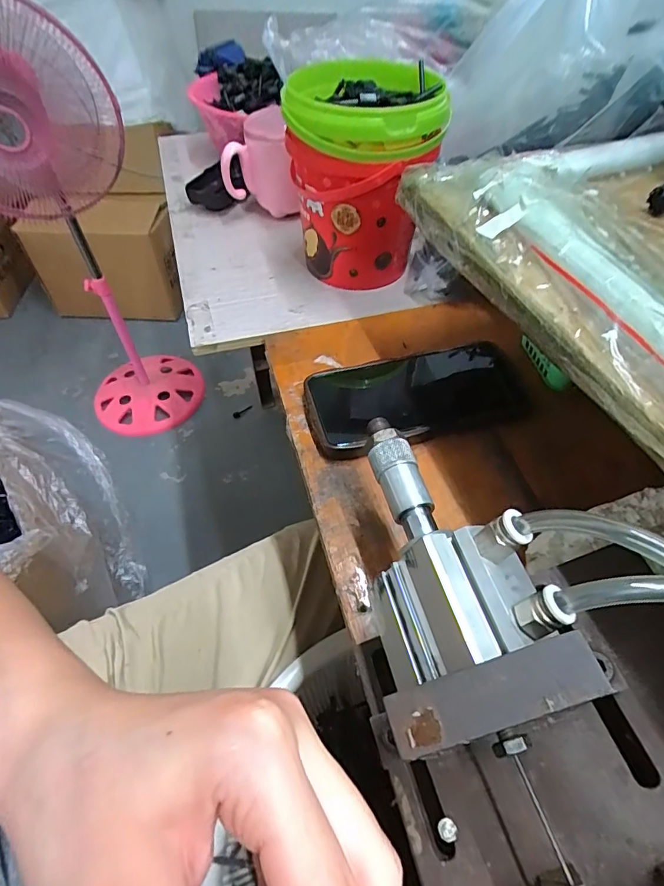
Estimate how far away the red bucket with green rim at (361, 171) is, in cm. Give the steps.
Edge pixels: (366, 58), (366, 291)
Actual size ~ 21.3 cm
Size in the image = 291 - 58 = 233 px
Focal length ~ 460 px
Distance = focal length * actual size / size in the image = 460 * 21.3 / 233 = 42.1 cm
